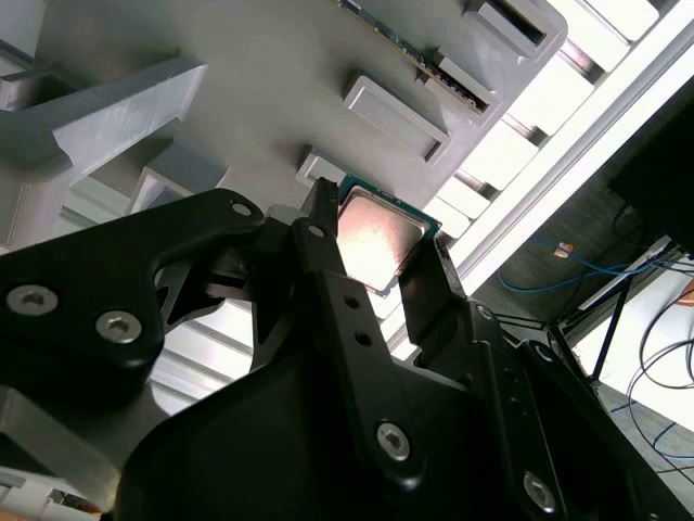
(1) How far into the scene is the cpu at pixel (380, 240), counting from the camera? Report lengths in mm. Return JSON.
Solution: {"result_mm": 154}
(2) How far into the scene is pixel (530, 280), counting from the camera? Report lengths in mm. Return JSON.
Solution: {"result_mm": 1333}
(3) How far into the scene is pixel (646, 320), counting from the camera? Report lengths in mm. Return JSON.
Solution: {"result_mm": 1206}
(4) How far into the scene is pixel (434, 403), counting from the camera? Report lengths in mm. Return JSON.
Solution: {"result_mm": 82}
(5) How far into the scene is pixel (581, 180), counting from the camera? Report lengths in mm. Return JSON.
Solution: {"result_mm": 251}
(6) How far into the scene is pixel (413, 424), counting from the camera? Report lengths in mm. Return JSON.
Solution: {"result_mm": 68}
